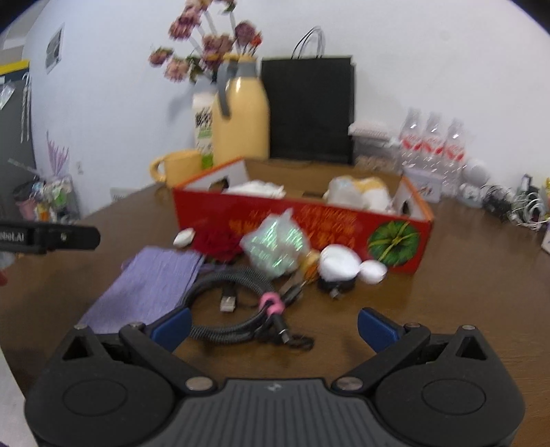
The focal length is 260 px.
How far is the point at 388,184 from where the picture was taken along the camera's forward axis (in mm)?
433

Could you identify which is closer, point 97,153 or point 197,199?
point 197,199

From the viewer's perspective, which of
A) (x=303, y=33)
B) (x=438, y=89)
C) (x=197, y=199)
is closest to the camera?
(x=197, y=199)

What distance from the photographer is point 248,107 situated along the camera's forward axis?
498mm

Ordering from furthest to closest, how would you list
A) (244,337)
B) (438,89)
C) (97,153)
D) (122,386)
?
1. (97,153)
2. (438,89)
3. (244,337)
4. (122,386)

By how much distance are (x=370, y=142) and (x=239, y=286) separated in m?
0.464

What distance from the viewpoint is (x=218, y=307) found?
9.03 inches

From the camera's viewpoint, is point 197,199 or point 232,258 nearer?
point 232,258

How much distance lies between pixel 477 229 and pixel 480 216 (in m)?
0.120

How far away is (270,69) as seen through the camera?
1.826 ft

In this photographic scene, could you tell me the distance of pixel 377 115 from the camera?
0.599 meters

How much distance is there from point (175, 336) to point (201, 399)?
70 mm

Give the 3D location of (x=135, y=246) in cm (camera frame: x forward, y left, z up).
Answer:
(32.5, 20.0, 0.2)

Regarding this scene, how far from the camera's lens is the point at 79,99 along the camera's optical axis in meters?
0.991

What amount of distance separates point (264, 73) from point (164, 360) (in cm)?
70.5

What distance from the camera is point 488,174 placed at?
482mm

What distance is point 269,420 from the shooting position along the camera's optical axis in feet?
0.146

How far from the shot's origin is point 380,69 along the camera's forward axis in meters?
0.528

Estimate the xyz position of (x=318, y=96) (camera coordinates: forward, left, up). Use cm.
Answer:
(54.2, -10.6, 37.2)

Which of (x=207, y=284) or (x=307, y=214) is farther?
(x=307, y=214)

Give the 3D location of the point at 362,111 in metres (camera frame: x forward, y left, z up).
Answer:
(0.611, -0.242, 0.381)

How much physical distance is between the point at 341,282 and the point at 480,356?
175mm

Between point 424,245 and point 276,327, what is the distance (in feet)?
0.610
